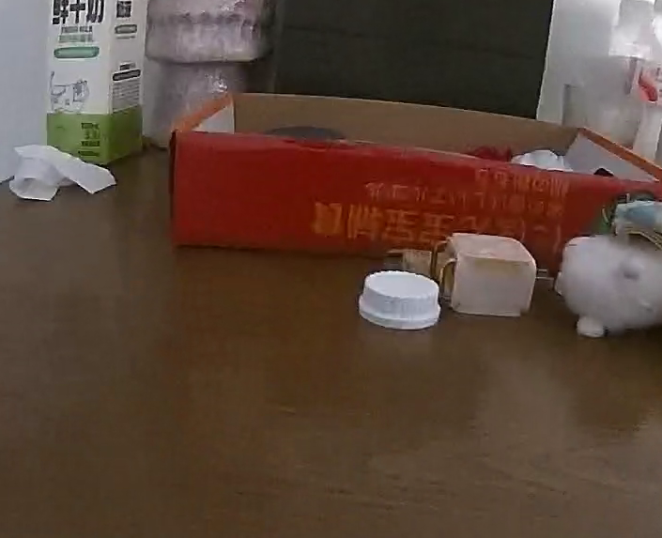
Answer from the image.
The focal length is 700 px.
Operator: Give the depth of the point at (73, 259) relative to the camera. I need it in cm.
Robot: 40.9 cm
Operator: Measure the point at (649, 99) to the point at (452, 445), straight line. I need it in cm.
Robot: 58.4 cm
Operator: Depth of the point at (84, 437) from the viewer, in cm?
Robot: 24.4 cm
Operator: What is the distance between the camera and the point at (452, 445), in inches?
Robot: 9.9 in
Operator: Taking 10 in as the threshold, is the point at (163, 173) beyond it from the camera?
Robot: Yes
